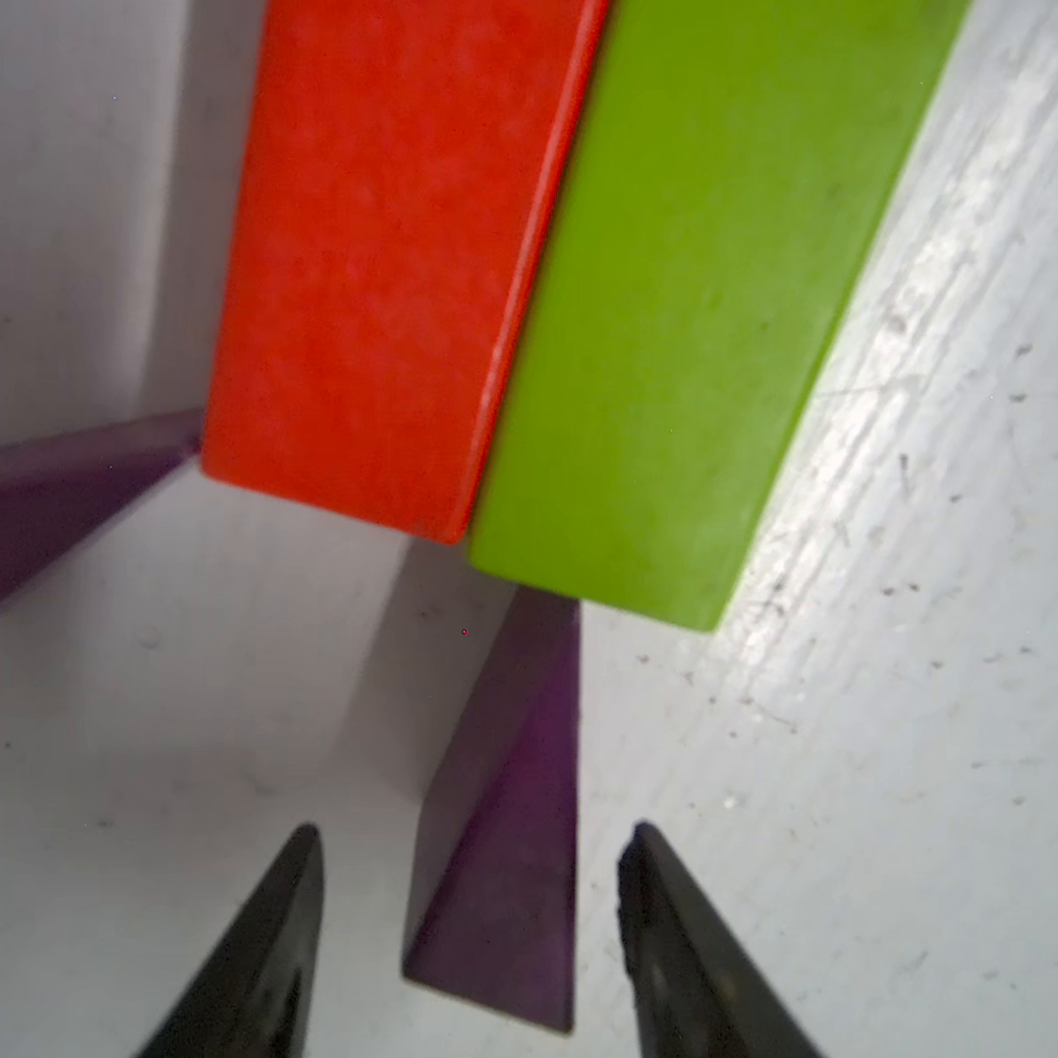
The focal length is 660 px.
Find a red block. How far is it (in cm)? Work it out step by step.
Pixel: (439, 5)
Edges: (249, 144), (546, 224)
Span in pixels = √((546 - 249)² + (224 - 144)²) = 308 px
True span ≈ 2.8 cm
Distance from the camera = focal length · true span / span in pixels = 660 · 2.8 / 308 = 6.0 cm
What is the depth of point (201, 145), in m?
0.088
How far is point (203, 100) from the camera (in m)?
0.087
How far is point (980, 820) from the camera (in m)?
0.114
